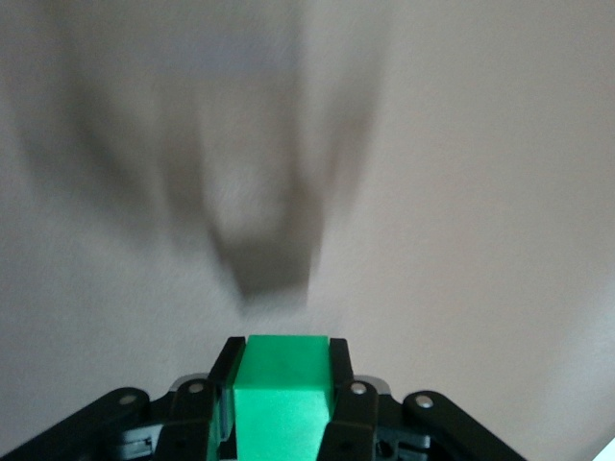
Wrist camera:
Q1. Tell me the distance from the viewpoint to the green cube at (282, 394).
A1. 0.121 m

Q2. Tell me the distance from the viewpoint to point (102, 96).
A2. 0.137 m

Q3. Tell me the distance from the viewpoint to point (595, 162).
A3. 0.184 m

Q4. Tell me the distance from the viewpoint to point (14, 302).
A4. 0.174 m

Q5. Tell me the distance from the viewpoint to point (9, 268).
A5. 0.165 m

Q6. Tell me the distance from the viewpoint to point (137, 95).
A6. 0.139 m

